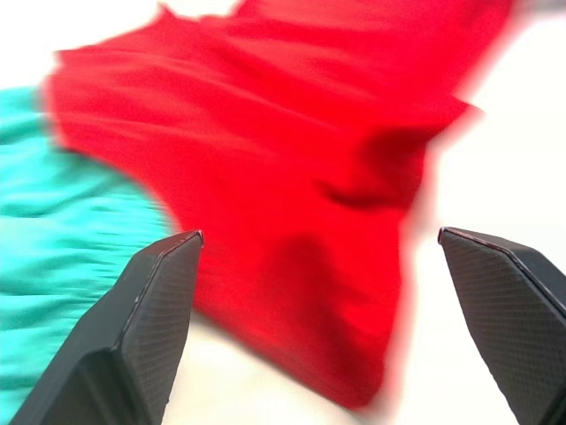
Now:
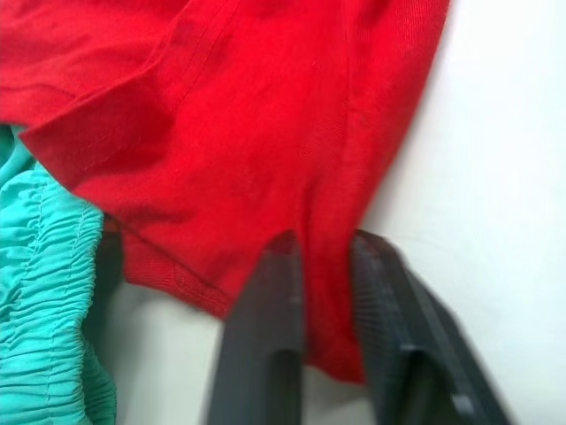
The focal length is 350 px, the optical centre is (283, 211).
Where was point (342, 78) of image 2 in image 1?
[338, 185]
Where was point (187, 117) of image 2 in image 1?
[228, 175]
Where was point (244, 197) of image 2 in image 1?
[261, 237]
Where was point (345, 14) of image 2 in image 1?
[345, 149]
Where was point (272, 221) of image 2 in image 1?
[279, 256]
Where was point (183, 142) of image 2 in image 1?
[223, 190]
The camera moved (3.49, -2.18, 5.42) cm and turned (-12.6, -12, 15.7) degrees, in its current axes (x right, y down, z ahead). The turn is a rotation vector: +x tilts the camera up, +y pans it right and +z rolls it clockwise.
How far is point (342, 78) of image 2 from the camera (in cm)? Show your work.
Same point in image 1: (338, 185)
Lens distortion: small
Corrected for the turn = (338, 185) rotated by (12.6, 12, -15.7) degrees = (399, 75)
Parallax in x = 399 - 342 = 57 px
Pixels from centre = 399 - 283 = 116 px
Depth = (focal length * move right - pixels from centre * move ahead) / parallax = (350 * 3.49 - 116 * 5.42) / 57 = (1221.5 - 628.72) / 57 = 592.78 / 57 = 10.4 cm
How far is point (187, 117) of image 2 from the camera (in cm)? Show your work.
Same point in image 1: (228, 175)
Lens distortion: small
Corrected for the turn = (228, 175) rotated by (12.6, 12, -15.7) degrees = (282, 103)
Parallax in x = 282 - 187 = 95 px
Pixels from centre = 282 - 283 = -1 px
Depth = (focal length * move right - pixels from centre * move ahead) / parallax = (350 * 3.49 - (-1) * 5.42) / 95 = (1221.5 - (-5.42)) / 95 = 1226.92 / 95 = 12.9 cm
